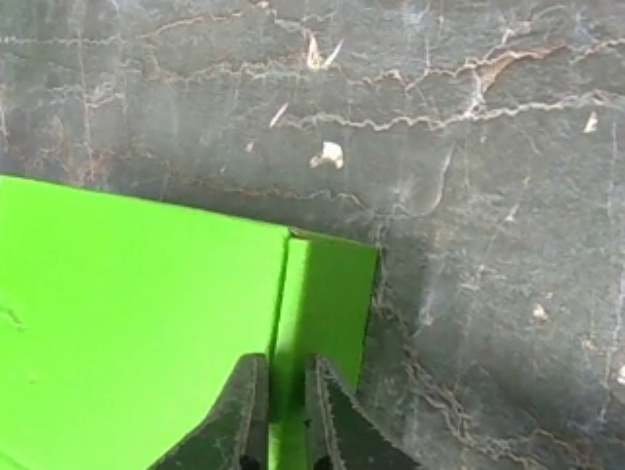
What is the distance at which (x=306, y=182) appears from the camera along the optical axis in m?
0.182

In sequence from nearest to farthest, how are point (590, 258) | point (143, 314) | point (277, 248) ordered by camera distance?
point (590, 258)
point (277, 248)
point (143, 314)

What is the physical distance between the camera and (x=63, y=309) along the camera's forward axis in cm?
19.6

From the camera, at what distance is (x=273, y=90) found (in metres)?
0.194

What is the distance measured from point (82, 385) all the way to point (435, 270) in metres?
0.094

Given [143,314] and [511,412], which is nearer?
[511,412]

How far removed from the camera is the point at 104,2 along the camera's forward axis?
0.269 m

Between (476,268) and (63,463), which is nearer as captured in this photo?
(476,268)

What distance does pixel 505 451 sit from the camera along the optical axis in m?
0.136

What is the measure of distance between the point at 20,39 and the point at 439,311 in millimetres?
252

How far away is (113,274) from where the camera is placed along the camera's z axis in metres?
0.182

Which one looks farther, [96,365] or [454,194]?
[96,365]

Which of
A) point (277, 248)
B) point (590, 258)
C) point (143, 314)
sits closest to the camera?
point (590, 258)

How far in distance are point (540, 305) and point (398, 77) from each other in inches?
2.29

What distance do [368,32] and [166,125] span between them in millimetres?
85

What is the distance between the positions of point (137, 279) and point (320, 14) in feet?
0.248

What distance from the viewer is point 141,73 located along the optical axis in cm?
24.6

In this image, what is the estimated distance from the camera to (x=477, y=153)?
14.6cm

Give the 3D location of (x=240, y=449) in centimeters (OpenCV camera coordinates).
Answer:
(-0.9, 2.8, 9.6)

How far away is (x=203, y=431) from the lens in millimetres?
102

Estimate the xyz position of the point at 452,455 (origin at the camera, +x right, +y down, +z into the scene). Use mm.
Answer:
(27, 42, 144)

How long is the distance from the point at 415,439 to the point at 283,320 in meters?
0.036

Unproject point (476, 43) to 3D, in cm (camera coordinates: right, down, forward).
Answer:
(3.1, -3.6, 14.8)
